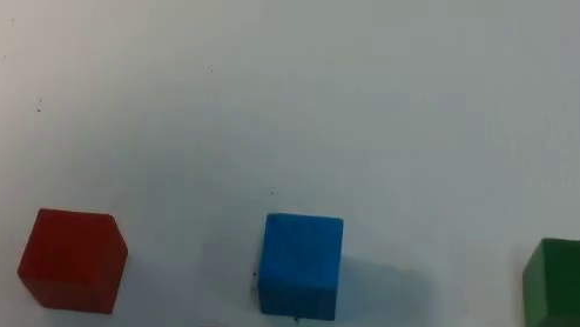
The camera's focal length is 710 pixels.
Query: If a tool sweeps the green cube at [577, 280] leftward in the camera image, does the green cube at [577, 280] get closer to the blue cube at [299, 265]?
Result: Yes
Query: Of the red cube at [73, 262] and the green cube at [577, 280], how many sit further right in the photo than the green cube at [577, 280]: one or none?
Result: None
Query: Drag the red cube at [73, 262] horizontally toward the nearest side edge of the frame. Which of its sides is at the front, left or right?
Result: Left
